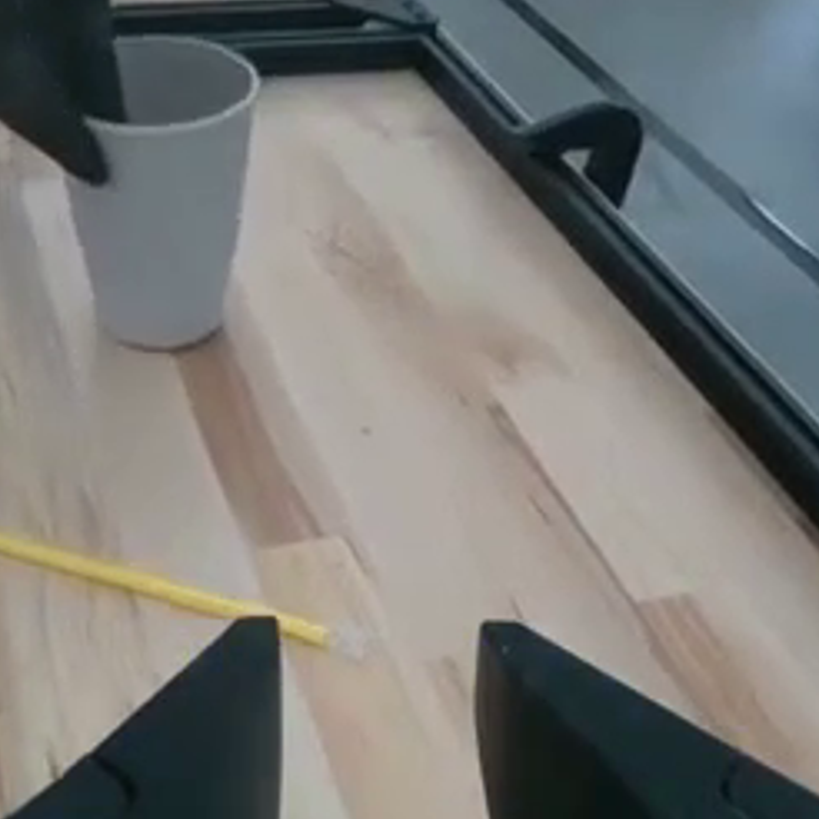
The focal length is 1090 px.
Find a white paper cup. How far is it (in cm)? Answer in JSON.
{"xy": [168, 191], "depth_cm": 40.7}
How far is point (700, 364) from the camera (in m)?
0.481
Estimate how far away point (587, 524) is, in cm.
41.5
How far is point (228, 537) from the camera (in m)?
0.394
